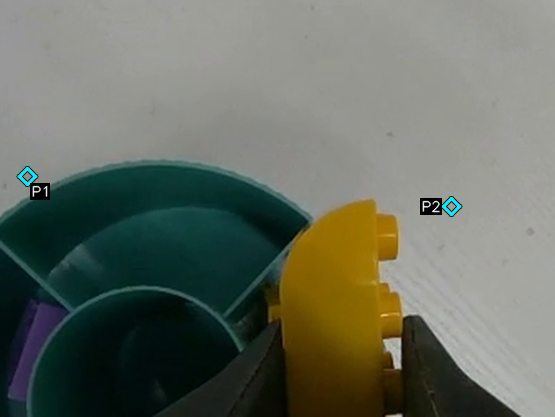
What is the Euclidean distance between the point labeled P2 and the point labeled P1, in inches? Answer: 8.0in
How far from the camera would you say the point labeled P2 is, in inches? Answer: 12.6in
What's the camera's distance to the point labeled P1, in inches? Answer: 12.7in
